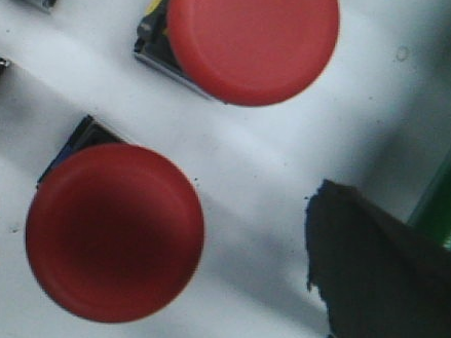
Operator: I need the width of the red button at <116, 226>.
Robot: 3.8 cm.
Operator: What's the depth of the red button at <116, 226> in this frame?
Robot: 10.6 cm.
